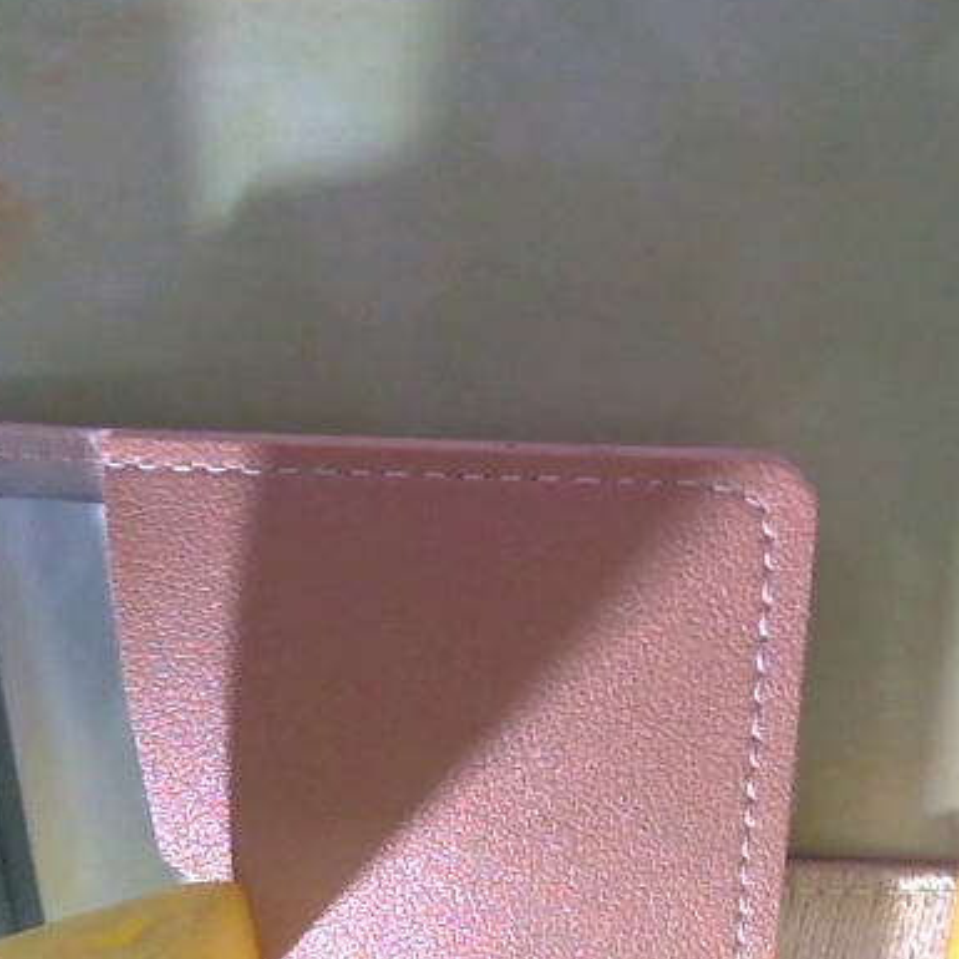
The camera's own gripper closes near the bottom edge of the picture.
The card holder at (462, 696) sits 2.9 centimeters from the gripper's fingertips.
